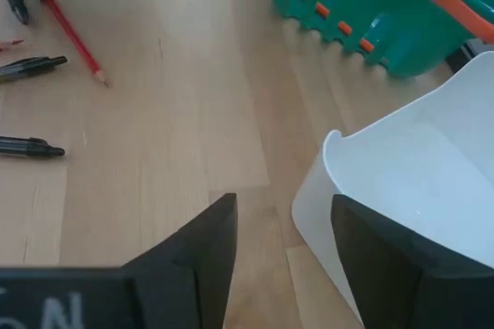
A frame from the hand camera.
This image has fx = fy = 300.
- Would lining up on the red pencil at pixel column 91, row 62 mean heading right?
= no
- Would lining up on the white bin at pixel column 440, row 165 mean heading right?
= yes
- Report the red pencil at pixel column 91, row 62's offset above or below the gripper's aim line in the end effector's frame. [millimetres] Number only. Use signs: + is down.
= -49
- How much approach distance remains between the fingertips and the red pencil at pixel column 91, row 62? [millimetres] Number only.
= 161
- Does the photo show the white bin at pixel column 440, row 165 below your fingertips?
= no
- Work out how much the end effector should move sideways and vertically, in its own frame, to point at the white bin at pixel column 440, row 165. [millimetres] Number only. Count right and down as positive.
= (158, 38)
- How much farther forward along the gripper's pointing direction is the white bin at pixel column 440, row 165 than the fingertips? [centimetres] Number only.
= 15.0
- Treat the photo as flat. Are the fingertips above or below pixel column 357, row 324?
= above
